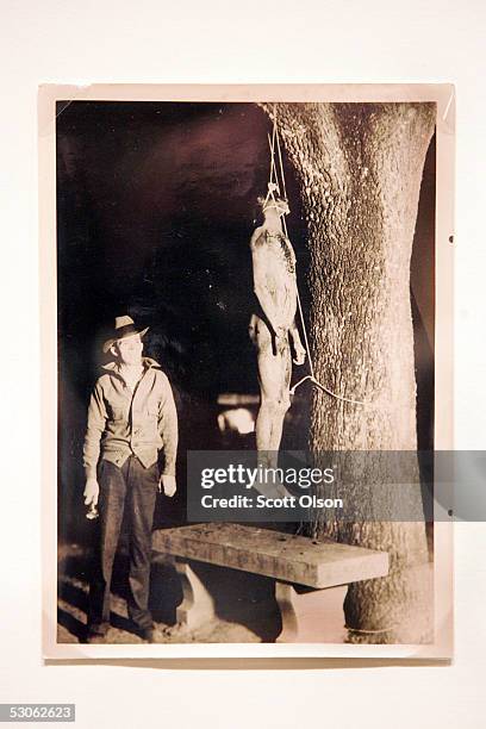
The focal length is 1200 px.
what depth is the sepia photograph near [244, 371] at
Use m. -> roughly 0.373 metres
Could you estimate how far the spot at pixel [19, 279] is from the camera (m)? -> roughly 0.375 metres
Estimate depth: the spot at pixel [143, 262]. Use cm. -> roughly 37.1 centimetres
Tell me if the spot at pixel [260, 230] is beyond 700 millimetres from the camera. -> no
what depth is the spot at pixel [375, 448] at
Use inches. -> roughly 14.7 inches
